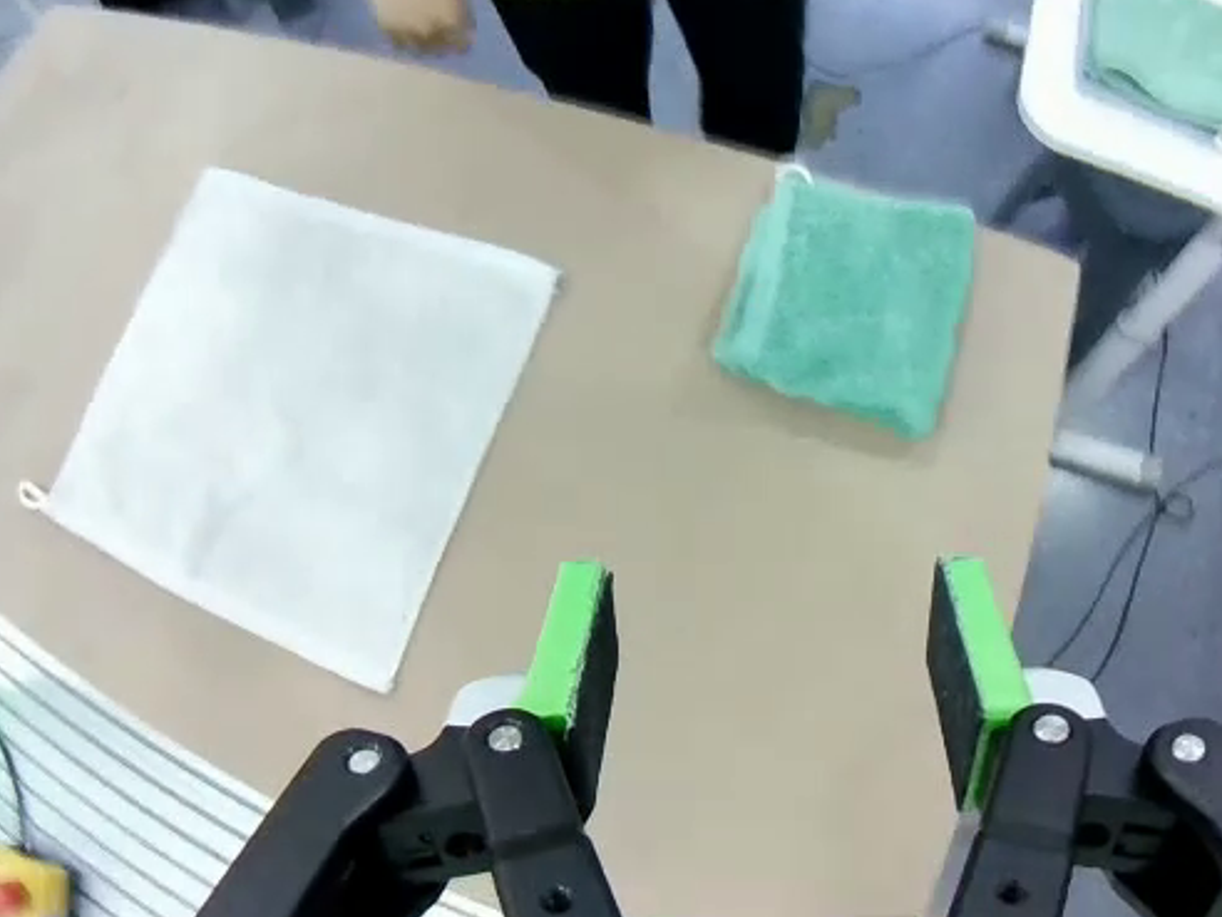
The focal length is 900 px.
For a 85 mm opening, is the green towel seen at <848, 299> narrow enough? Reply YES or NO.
NO

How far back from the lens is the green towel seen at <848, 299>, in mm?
658 mm

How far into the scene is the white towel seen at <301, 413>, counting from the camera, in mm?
622 mm

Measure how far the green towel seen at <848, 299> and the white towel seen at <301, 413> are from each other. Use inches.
16.5 in

